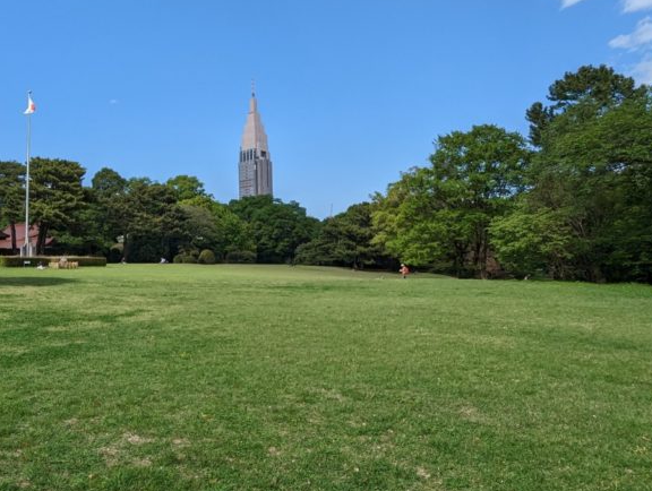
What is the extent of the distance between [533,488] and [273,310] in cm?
949

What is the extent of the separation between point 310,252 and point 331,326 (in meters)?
47.4

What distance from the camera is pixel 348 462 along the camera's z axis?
4129mm

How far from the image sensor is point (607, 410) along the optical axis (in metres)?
5.93

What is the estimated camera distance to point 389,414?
5318mm

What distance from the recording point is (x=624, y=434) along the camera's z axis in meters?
5.20

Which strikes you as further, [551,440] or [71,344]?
[71,344]

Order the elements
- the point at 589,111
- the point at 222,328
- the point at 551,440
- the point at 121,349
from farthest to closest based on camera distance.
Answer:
the point at 589,111
the point at 222,328
the point at 121,349
the point at 551,440

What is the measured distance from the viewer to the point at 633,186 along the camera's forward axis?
89.7ft

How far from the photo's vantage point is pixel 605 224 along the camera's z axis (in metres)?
31.1

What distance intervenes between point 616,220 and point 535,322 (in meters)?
20.8

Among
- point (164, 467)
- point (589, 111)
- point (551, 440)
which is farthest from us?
point (589, 111)

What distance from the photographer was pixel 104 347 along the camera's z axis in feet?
24.8

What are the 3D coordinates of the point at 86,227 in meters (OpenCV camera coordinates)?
(-21.78, -1.54, 48.97)

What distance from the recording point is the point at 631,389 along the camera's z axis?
6.82 m

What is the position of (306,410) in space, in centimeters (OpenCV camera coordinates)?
(-22, 147, 528)

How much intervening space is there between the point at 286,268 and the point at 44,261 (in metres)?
21.1

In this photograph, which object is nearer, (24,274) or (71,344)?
(71,344)

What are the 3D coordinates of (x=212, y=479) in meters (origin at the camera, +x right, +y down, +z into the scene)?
(-0.74, 1.47, 3.63)

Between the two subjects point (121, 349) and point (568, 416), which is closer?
point (568, 416)

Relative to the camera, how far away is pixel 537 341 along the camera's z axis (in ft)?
32.5

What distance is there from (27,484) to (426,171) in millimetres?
36949

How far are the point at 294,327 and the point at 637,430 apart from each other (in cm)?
599
